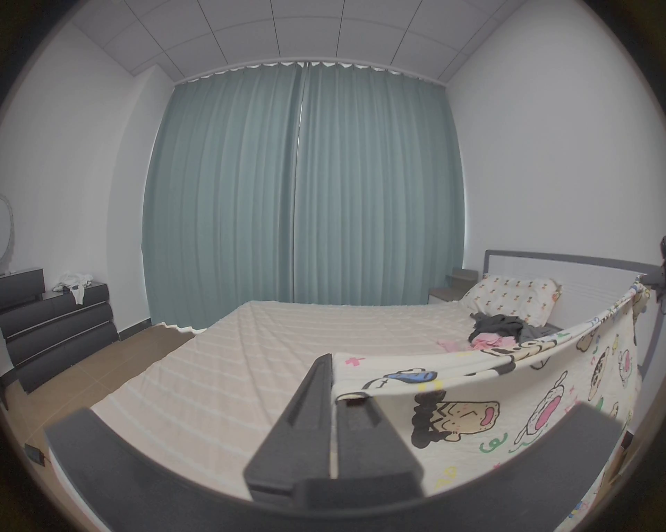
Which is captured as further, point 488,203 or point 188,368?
point 488,203

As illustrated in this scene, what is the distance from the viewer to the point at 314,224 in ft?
4.708

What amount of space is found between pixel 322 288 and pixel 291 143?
1.287 meters

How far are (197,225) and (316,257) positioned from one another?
3.689 ft

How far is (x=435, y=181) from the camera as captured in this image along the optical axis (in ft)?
4.965

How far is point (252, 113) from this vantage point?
1296 mm

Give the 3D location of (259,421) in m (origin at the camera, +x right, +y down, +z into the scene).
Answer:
(-0.175, 0.374, 0.329)

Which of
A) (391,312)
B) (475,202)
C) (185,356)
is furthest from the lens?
(475,202)

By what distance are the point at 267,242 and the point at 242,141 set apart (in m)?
0.979

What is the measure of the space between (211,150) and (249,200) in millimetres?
687

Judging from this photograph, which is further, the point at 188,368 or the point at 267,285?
the point at 267,285

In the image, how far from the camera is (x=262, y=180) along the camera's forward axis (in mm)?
1374

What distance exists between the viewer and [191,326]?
4.741 ft

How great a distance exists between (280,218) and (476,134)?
203.4 centimetres

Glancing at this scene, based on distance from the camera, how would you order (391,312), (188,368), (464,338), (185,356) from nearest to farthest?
(188,368) < (185,356) < (464,338) < (391,312)

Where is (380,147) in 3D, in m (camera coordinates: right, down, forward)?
(0.434, -1.077, 1.419)

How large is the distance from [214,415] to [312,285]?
1.194 m

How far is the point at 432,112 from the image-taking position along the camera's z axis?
1419mm

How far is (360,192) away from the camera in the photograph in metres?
1.445

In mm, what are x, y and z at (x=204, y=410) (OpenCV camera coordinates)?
(-334, 379, 324)

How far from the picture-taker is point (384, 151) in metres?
1.429

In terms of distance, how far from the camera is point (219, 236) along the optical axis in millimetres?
1395

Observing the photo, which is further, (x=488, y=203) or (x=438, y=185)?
(x=438, y=185)
